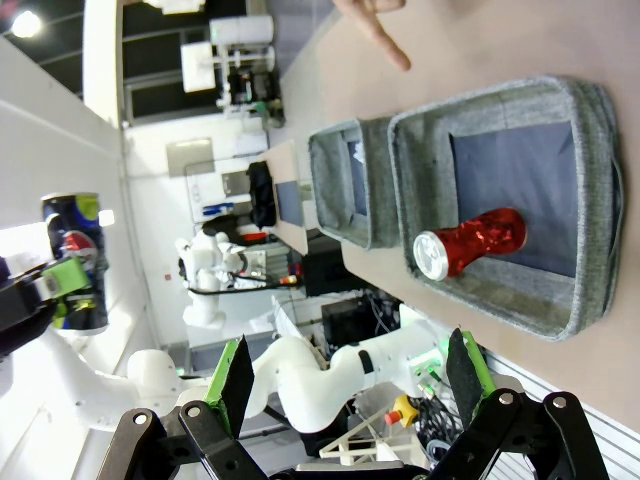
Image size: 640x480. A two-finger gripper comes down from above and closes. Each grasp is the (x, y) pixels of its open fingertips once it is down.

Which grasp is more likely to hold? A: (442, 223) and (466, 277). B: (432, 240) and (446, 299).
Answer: A

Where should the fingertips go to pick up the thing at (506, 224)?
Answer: [[445, 217], [460, 283]]

